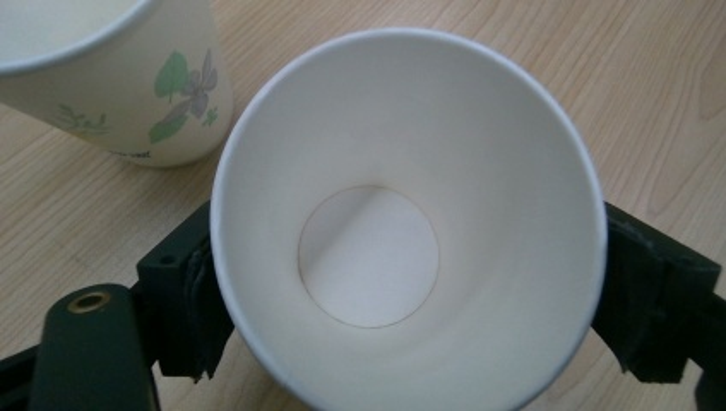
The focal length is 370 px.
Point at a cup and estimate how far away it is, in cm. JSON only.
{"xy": [410, 230], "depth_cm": 13.7}
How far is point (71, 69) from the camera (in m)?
0.070
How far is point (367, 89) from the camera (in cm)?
8.9
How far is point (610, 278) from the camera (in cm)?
7.7
